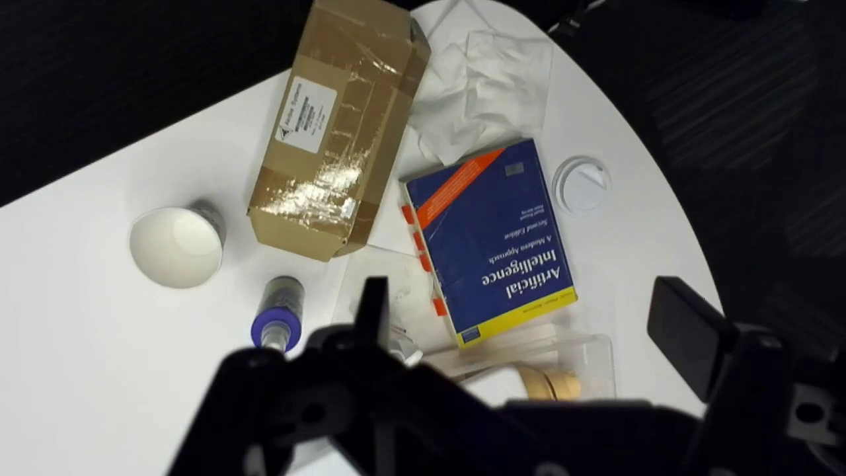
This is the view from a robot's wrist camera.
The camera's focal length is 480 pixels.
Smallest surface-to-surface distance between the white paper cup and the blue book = 21.1 cm
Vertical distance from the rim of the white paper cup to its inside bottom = 10.5 cm
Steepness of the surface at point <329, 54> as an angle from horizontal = 8 deg
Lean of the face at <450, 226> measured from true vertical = 89 deg
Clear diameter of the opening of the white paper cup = 7.7 cm
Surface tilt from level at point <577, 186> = 1 deg
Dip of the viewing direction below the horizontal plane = 74 deg
